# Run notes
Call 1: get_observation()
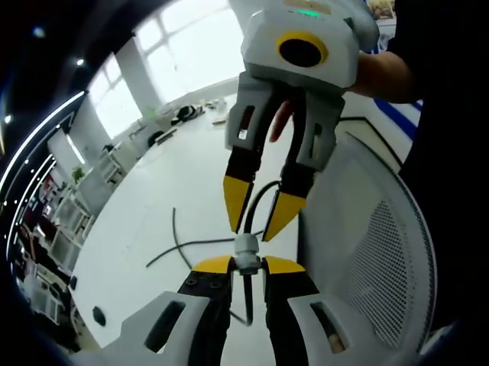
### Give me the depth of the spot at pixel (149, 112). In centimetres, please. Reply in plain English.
The camera is 224.8 cm from the spot at pixel (149, 112).

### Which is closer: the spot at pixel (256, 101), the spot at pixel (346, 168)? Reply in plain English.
Looks like the spot at pixel (256, 101).

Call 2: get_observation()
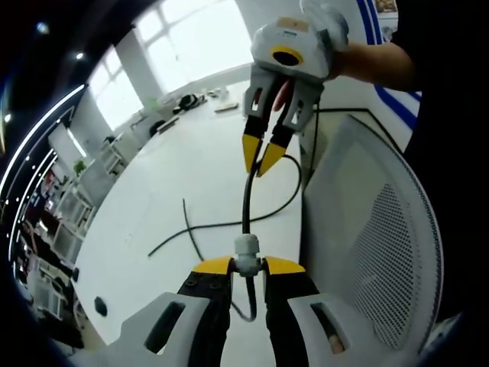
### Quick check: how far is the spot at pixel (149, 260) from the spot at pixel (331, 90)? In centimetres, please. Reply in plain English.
~254.2 cm

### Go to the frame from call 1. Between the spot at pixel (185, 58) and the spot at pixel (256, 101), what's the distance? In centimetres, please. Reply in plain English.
I get 249.2 cm.

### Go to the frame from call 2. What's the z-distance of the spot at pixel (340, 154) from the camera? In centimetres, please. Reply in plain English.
Somewhere near 25.2 cm.

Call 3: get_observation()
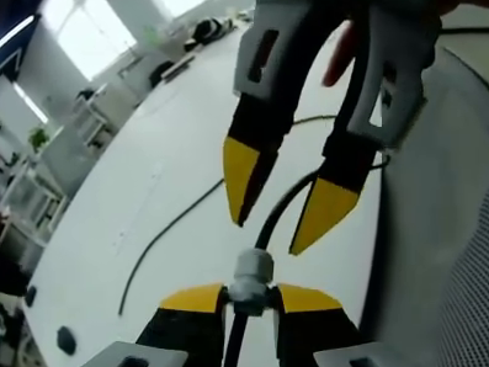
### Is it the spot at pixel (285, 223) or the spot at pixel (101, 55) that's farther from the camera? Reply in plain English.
The spot at pixel (101, 55) is the farther one.

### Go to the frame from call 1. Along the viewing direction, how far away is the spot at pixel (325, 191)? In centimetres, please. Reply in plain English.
The camera is 29.0 cm from the spot at pixel (325, 191).

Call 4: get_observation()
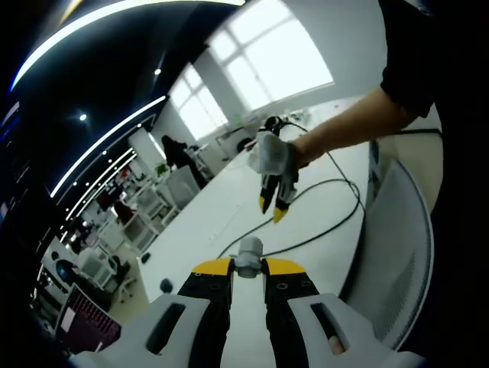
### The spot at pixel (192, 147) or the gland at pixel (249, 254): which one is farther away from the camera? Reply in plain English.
The spot at pixel (192, 147) lies farther out.

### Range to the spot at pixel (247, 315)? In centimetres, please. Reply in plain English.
About 34.8 cm.

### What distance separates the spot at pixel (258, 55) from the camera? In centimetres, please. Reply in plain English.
I'd say 187.6 cm.

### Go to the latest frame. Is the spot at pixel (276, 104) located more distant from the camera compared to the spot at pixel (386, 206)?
yes

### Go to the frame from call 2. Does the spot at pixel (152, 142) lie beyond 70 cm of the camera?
yes

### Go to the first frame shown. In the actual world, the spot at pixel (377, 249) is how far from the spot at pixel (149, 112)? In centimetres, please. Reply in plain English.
Best guess: 311.8 cm.

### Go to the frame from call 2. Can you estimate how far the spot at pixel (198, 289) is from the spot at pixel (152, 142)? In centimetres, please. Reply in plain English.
132.4 cm or so.

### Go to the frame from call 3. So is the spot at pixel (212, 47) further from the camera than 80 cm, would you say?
yes

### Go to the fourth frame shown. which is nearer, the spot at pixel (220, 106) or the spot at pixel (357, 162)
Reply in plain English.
The spot at pixel (357, 162) is closest.

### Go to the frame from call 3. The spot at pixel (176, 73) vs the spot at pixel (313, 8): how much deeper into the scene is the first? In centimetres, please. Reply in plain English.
About 123.2 cm.

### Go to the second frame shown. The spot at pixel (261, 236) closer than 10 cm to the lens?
no

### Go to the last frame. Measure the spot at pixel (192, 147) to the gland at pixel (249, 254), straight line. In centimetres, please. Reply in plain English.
Looks like 356.9 cm.

